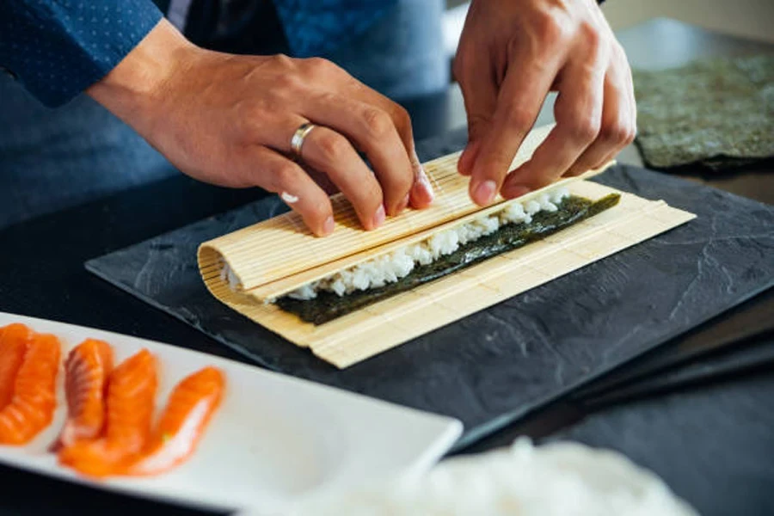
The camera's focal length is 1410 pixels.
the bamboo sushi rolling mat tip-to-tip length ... 228 millimetres.
